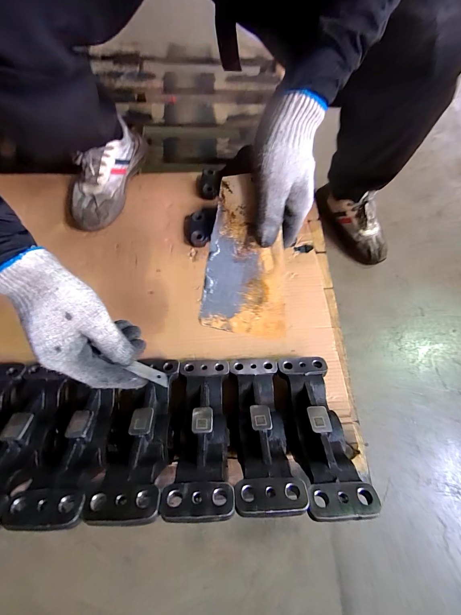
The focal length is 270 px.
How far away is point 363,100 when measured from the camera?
1.179 ft

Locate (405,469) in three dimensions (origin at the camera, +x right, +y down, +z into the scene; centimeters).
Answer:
(34.7, 32.0, 53.2)

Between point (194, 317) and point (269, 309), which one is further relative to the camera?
point (194, 317)

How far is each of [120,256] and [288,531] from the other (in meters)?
0.606

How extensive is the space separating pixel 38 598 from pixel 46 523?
319mm

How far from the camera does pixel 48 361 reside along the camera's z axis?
25.1 cm

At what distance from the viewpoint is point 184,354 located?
0.481m

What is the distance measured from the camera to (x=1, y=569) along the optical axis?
452 mm

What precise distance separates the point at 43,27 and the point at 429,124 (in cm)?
50.0

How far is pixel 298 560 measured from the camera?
0.472m

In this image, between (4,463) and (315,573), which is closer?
(4,463)

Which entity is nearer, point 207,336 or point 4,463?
point 4,463

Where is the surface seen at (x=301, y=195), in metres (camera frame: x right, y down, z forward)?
(0.075, -0.120, 0.287)

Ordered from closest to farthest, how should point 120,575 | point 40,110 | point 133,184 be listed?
point 40,110
point 120,575
point 133,184

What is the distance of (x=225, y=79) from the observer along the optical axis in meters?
0.771

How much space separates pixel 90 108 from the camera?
36.2 cm

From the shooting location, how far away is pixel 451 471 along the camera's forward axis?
1.754 ft

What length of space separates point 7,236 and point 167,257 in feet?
1.042

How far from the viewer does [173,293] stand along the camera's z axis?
0.519 meters

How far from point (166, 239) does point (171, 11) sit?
74.3 centimetres

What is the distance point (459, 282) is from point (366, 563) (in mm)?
675

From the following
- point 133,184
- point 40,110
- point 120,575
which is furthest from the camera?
point 133,184

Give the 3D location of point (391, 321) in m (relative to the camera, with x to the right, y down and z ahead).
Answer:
(0.397, 0.034, 0.662)
